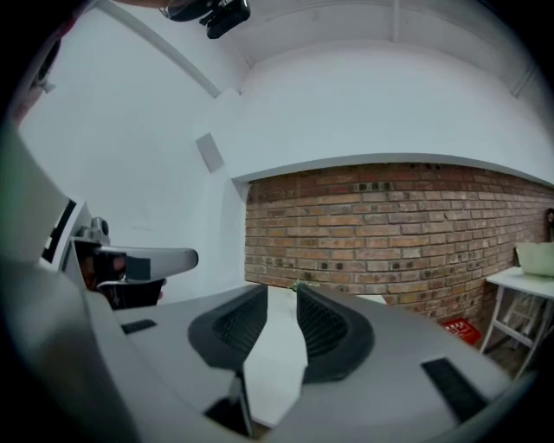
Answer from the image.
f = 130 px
### For this photo, is pixel [275, 305] or pixel [338, 258] closer to the camera? Format: JSON
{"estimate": "pixel [275, 305]"}

### Which is farther out, pixel [292, 318] or pixel [230, 221]? Format: JSON
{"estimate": "pixel [230, 221]"}

### Could you work out the distance between pixel [296, 211] and pixel [275, 305] (cm)? Format: JSON
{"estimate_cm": 49.7}

